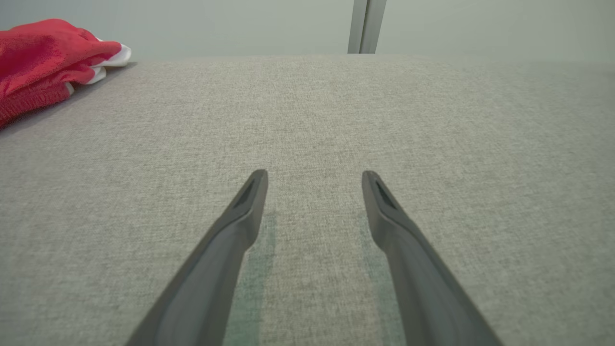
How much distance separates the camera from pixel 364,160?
0.149 m.
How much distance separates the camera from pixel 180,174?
0.139 m.
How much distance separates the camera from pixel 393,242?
0.073 m.
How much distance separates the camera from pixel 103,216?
0.118 m.
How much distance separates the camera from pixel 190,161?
0.146 m.
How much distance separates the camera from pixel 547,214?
0.123 m.
